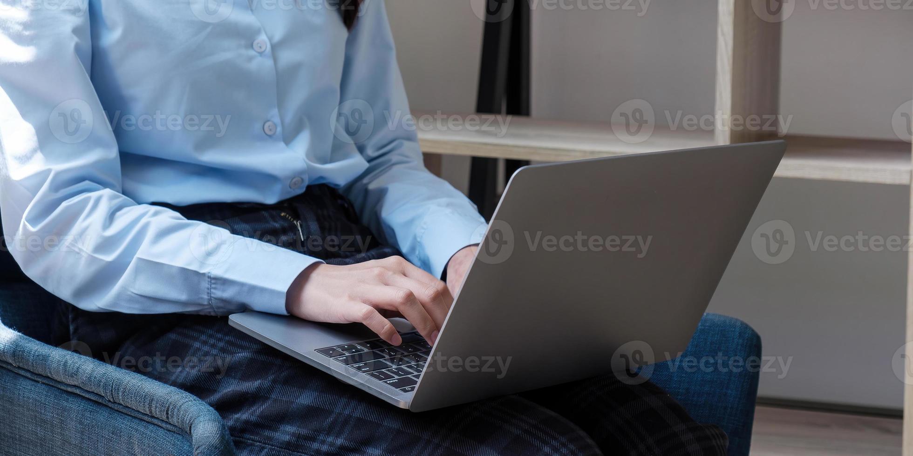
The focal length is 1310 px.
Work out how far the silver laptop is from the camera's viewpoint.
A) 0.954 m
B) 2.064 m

A

